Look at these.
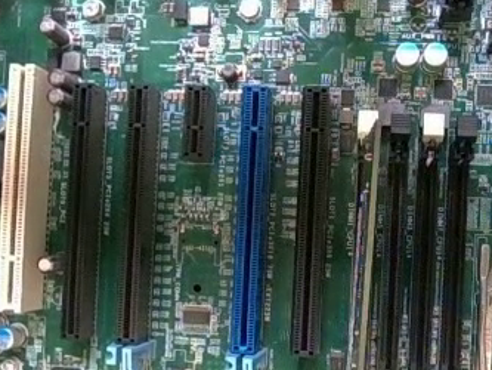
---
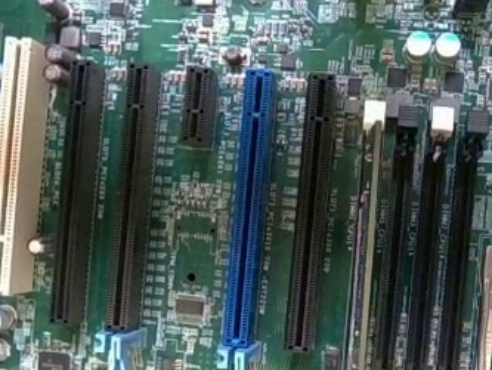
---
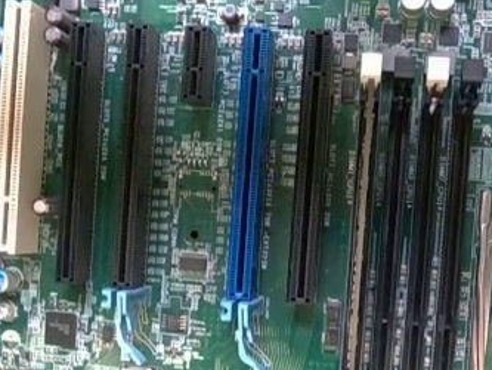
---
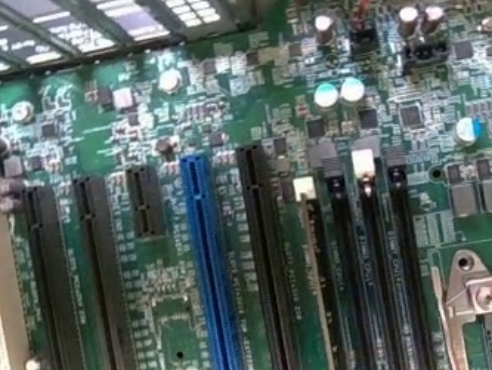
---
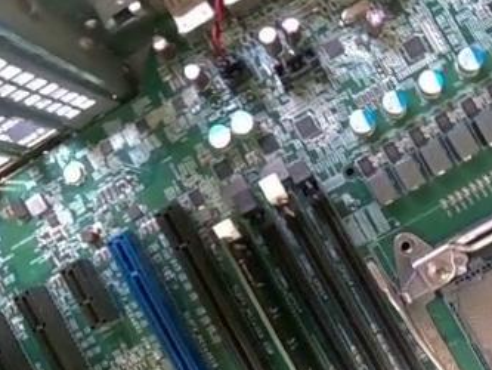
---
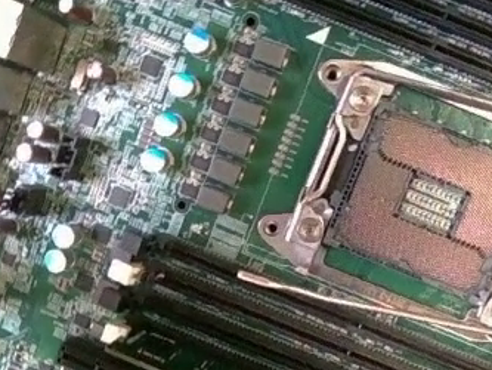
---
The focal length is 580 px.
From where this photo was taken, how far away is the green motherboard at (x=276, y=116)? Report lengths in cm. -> Somewhere near 20.0cm.
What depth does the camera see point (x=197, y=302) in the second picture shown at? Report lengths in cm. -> 20.0cm.
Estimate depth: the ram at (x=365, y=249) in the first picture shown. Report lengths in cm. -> Its depth is about 18.6cm.
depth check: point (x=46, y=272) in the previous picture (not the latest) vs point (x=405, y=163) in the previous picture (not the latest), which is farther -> I think point (x=46, y=272) in the previous picture (not the latest).
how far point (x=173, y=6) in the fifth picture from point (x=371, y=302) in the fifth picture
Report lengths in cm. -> ~12.0cm
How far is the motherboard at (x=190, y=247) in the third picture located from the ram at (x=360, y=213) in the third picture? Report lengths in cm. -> It's about 6.1cm.
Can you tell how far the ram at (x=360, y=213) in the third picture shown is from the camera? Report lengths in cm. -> Close to 19.1cm.
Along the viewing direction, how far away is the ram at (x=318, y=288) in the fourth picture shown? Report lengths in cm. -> Somewhere near 20.1cm.
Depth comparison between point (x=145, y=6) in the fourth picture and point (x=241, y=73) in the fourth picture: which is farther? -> Probably point (x=241, y=73) in the fourth picture.
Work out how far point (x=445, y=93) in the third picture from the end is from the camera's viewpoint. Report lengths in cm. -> Looks like 20.1cm.
